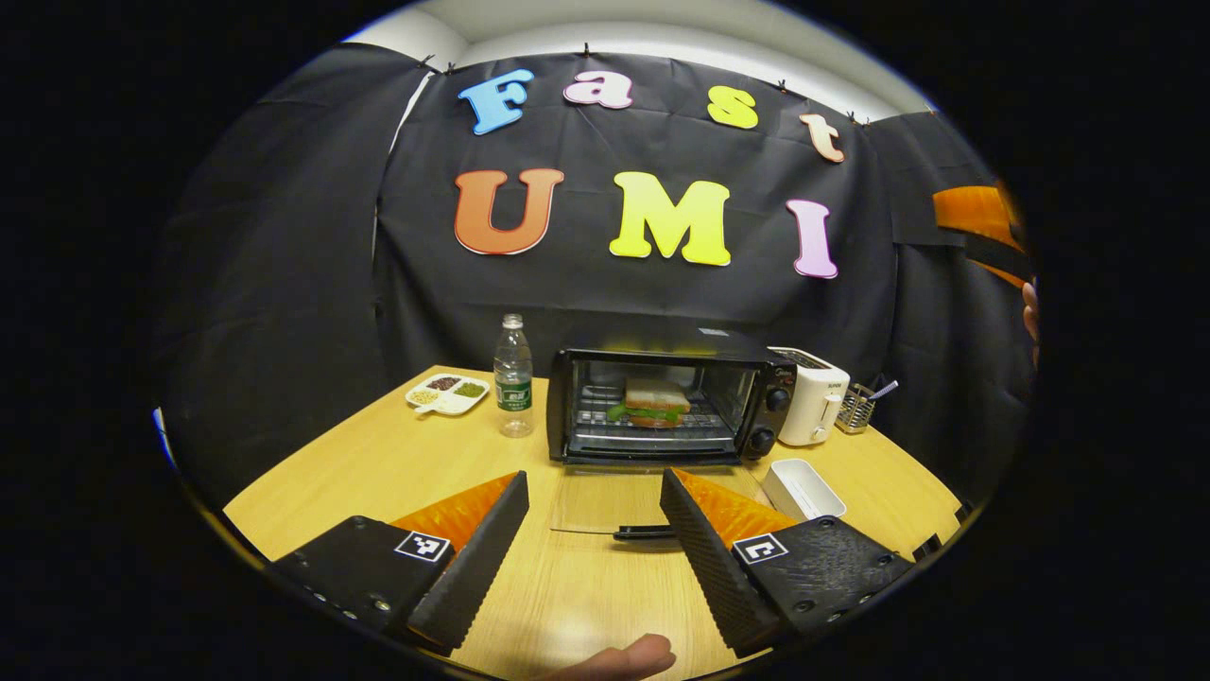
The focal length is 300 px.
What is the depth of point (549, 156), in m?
0.704
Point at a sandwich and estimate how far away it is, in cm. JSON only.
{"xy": [657, 405], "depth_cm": 44.4}
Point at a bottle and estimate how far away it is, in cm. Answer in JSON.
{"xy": [514, 360], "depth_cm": 44.7}
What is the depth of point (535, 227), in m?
0.752
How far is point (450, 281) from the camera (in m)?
0.765
